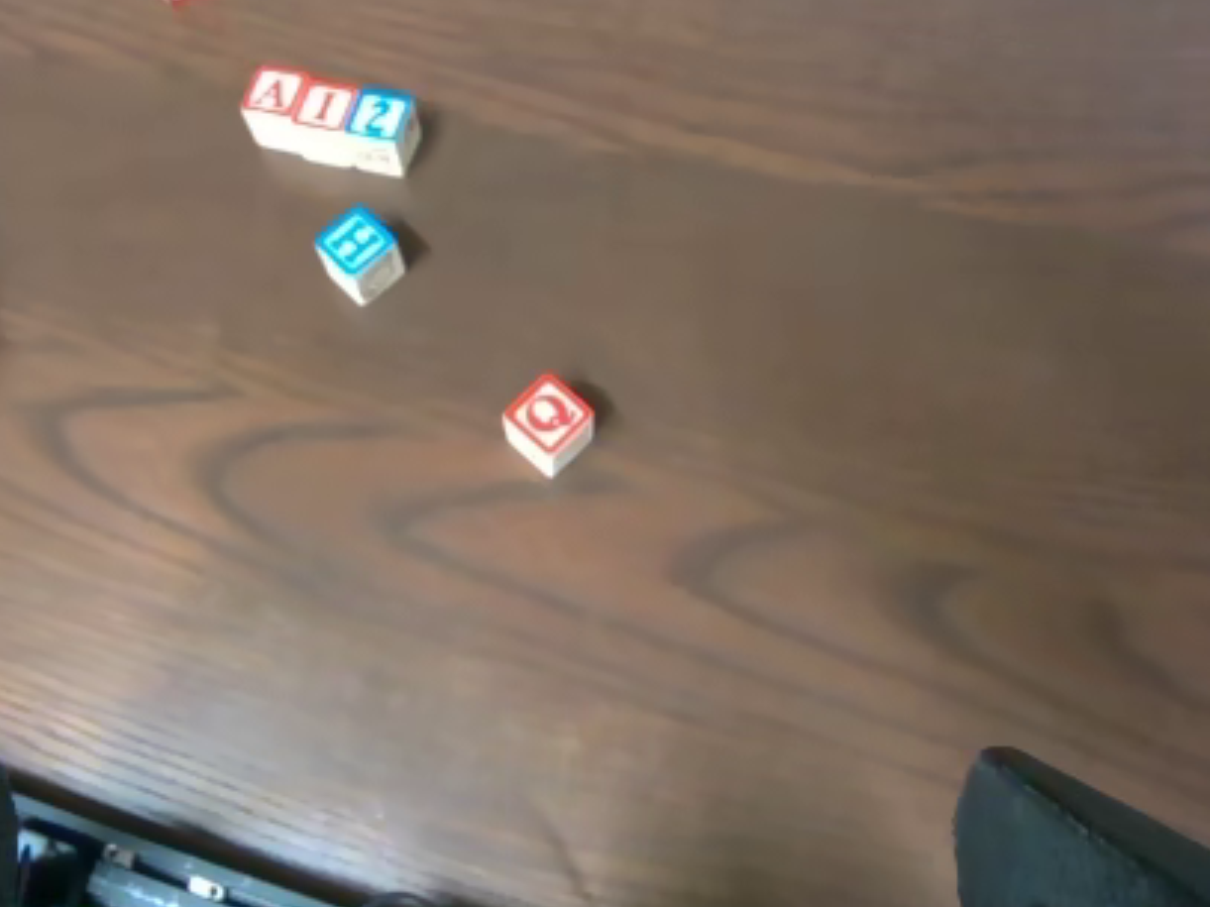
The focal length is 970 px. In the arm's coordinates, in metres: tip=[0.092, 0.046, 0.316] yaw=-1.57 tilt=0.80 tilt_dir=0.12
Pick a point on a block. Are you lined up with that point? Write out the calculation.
Block: pixel (551, 417)
Going straight down, the gripper lands at: (570, 834)
Offset right in the image ≈ -0.002 m
Offset up in the image ≈ 0.175 m
Image right, in the arm's axes = (cos(yaw), sin(yaw)) = (cos(-1.57), sin(-1.57)) = (0.001, -1.000)
Image up, in the arm's axes = (-sin(yaw), cos(yaw)) = (1.000, 0.001)
Move = offset right × image right + offset up × image up = -0.002 × (0.001, -1.000) + 0.175 × (1.000, 0.001) = (0.175, 0.002) m
Goal = tip + move = (0.092, 0.046) + (0.175, 0.002) = (0.267, 0.048) m
Length of the move = √(0.175² + 0.002²) = 0.175 m
Lined up (within 0.02 m)? 0.175 ≥ 0.02, so no
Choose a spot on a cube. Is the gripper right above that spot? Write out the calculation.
Cube: pixel (358, 251)
Going straight down, the gripper lands at: (570, 834)
Offset right in the image ≈ -0.094 m
Offset up in the image ≈ 0.267 m
Image right, in the arm's axes = (cos(yaw), sin(yaw)) = (cos(-1.57), sin(-1.57)) = (0.001, -1.000)
Image up, in the arm's axes = (-sin(yaw), cos(yaw)) = (1.000, 0.001)
Move = offset right × image right + offset up × image up = -0.094 × (0.001, -1.000) + 0.267 × (1.000, 0.001) = (0.267, 0.094) m
Goal = tip + move = (0.092, 0.046) + (0.267, 0.094) = (0.359, 0.140) m
Length of the move = √(0.267² + 0.094²) = 0.283 m
Lined up (within 0.02 m)? 0.283 ≥ 0.02, so no
